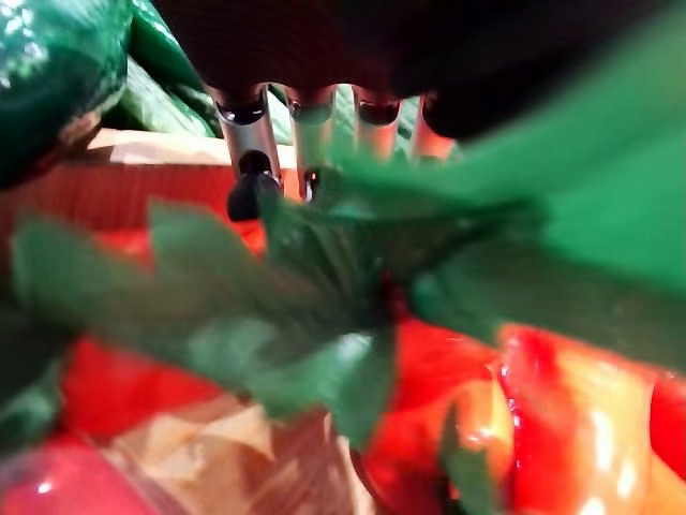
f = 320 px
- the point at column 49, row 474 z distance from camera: 3.7 inches.
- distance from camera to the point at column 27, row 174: 3.5 inches.
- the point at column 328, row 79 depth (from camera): 2.7 inches.
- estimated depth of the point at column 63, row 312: 4.2 inches.
